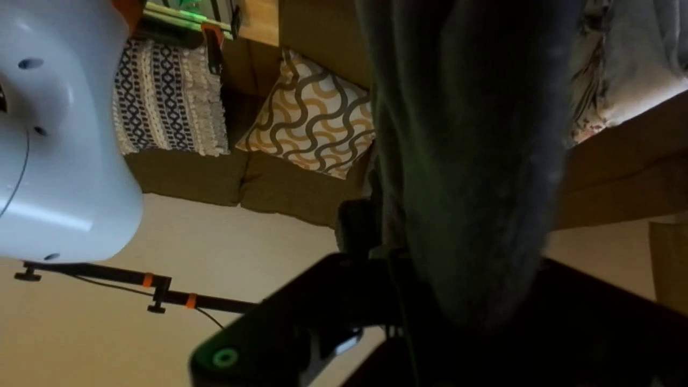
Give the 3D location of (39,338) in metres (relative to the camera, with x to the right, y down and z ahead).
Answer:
(-1.249, 0.585, 1.601)

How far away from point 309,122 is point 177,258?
3.015ft

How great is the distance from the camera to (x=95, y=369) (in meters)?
1.626

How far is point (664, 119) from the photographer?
1092 millimetres

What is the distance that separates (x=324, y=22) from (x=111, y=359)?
1579mm

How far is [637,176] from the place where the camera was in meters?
1.188

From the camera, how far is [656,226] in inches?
51.56

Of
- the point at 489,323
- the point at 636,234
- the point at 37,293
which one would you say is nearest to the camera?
the point at 489,323

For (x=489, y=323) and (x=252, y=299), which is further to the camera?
(x=252, y=299)

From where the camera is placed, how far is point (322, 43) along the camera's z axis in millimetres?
1100

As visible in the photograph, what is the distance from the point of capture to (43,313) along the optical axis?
1607 mm

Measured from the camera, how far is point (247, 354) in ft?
0.274

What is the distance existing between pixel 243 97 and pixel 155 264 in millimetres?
825

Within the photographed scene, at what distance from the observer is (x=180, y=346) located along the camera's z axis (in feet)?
5.494

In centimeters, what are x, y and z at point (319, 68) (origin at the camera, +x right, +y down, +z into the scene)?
(-8.4, -37.2, 115.9)

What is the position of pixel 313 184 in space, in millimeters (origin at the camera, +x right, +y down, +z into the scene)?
(-137, -44, 1598)

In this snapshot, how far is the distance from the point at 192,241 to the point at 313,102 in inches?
35.87

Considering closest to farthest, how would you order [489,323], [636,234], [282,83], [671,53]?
1. [489,323]
2. [671,53]
3. [282,83]
4. [636,234]

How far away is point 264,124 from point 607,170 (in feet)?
3.597

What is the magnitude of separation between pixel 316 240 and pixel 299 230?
8.7 centimetres

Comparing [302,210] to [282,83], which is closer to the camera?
[282,83]

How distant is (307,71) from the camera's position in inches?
44.99
